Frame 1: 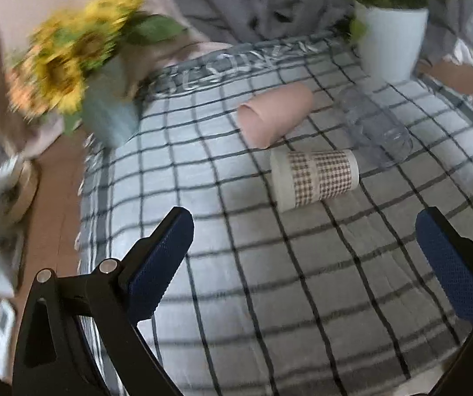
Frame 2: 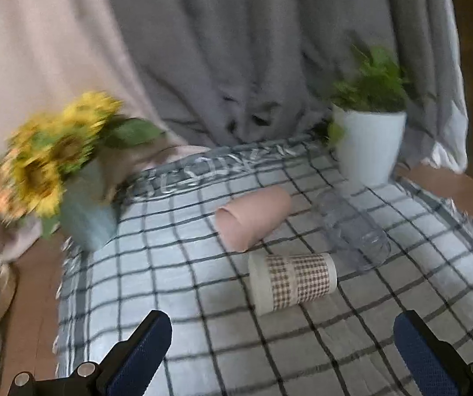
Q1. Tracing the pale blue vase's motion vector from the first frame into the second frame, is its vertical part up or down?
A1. down

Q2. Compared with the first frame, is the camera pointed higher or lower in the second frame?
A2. higher

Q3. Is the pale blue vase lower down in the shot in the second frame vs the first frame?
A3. yes

